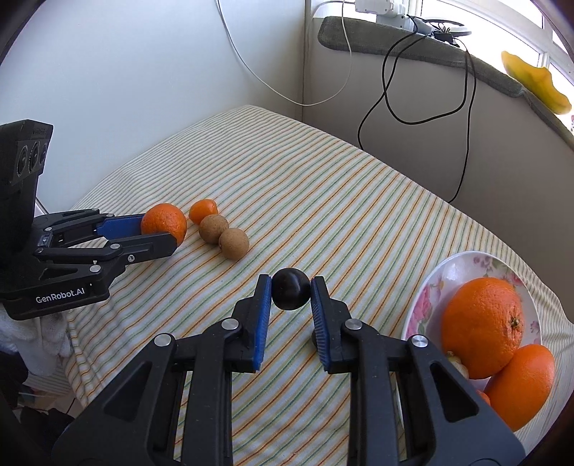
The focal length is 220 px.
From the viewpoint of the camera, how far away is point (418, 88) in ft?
0.94

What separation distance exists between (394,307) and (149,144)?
0.40m

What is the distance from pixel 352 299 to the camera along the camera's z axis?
0.15 m

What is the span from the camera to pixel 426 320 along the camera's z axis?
0.12m

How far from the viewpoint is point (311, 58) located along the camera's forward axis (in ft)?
1.31

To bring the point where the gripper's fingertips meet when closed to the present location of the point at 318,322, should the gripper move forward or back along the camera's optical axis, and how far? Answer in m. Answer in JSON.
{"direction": "back", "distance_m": 0.043}

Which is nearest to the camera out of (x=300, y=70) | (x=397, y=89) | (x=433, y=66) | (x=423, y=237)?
(x=423, y=237)

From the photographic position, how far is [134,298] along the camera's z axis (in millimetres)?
146

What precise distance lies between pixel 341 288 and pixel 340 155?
0.569ft

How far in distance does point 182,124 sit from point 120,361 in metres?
0.36

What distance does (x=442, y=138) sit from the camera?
31.3 centimetres

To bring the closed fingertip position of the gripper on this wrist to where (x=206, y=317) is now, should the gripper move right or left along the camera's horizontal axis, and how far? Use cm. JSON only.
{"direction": "left", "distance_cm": 5.9}

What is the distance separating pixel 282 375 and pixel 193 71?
41.8 centimetres

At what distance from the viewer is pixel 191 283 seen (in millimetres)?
158

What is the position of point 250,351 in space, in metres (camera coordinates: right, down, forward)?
(-0.012, 0.043, 0.067)

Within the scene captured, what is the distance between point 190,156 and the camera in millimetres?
271

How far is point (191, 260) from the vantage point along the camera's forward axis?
173 millimetres

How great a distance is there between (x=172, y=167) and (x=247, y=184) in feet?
0.39

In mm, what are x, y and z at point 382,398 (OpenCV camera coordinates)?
(26, 46, 41)

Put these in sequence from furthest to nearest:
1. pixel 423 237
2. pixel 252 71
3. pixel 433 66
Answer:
pixel 252 71 > pixel 433 66 > pixel 423 237

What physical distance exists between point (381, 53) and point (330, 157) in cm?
26.8

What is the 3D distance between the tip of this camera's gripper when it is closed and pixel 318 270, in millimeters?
46

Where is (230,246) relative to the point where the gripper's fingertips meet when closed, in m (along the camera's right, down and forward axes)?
(-0.044, -0.022, 0.035)

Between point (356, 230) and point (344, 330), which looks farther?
point (356, 230)

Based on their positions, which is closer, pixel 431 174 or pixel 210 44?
pixel 210 44

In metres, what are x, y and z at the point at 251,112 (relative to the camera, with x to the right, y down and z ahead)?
(-0.062, -0.200, 0.349)

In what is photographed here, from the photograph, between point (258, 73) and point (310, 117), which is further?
point (310, 117)
